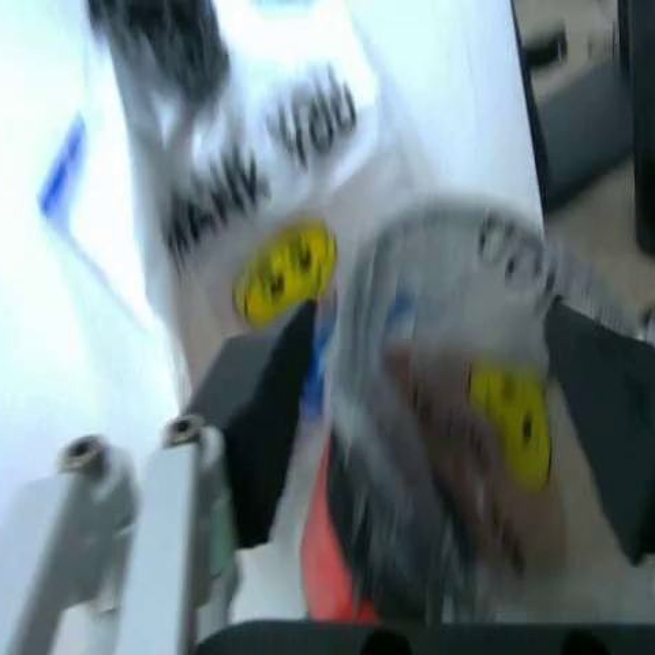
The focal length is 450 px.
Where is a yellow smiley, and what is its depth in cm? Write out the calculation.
Pixel: (291, 272)
Endpoints: (235, 297), (335, 246)
Size in the image = sqrt((335 - 235)**2 + (297 - 246)**2) = 112 px
True size ~ 10.8 cm
Depth = focal length * true size / size in the image = 450 * 10.8 / 112 = 43.4 cm
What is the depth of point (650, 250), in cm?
82.9
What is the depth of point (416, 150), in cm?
58.4
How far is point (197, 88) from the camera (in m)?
0.37
